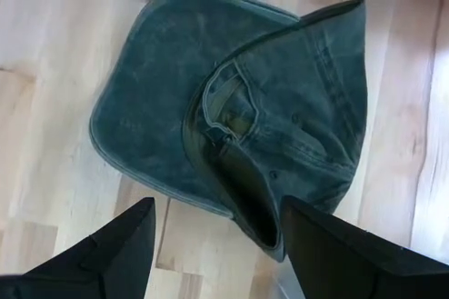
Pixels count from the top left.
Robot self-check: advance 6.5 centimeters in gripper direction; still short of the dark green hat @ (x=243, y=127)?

yes

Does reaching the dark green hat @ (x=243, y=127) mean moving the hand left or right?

right

